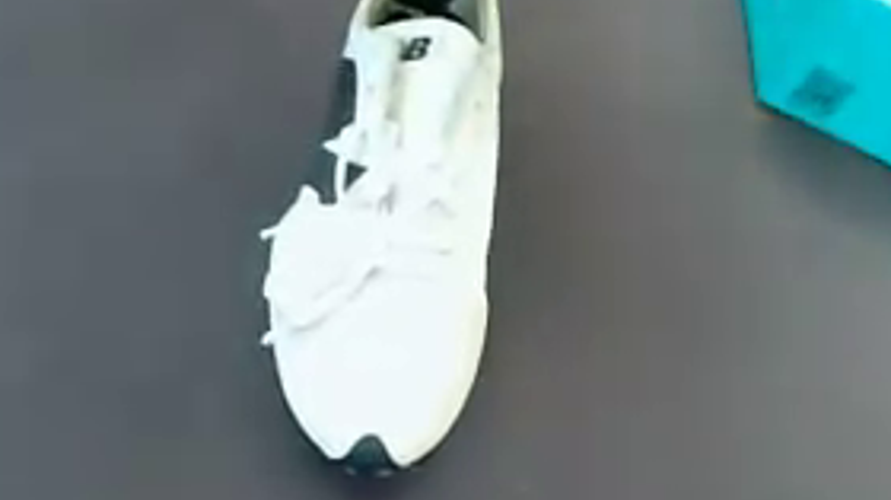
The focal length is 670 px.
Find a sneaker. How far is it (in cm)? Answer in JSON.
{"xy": [383, 221], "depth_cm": 28.6}
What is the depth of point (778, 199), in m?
0.402
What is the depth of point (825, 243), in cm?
39.5
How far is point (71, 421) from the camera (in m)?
0.325
